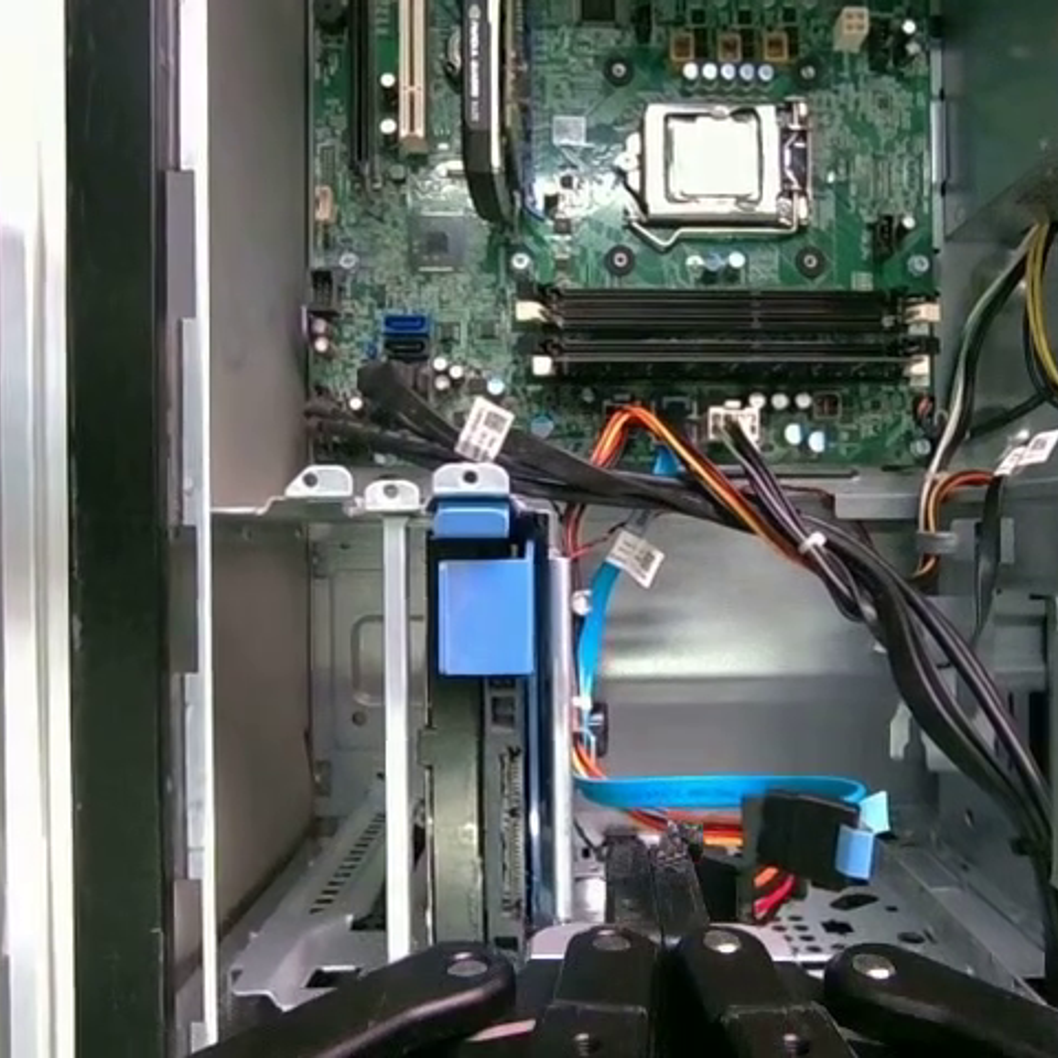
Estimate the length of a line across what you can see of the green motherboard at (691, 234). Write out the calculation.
Actual size ~ 24.2 cm
Edges: (314, 234), (931, 234)
Apparent size = 931 - 314 = 617 px
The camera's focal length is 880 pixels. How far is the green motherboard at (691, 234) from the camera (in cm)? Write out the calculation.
Distance = focal length * actual size / apparent size = 880 * 24.2 / 617 = 34.5 cm
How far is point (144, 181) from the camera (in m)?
0.18
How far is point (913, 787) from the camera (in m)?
0.36
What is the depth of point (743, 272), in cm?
34.1
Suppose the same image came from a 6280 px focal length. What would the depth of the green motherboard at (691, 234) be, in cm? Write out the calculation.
Distance = focal length * actual size / apparent size = 6280 * 24.2 / 617 = 246.3 cm
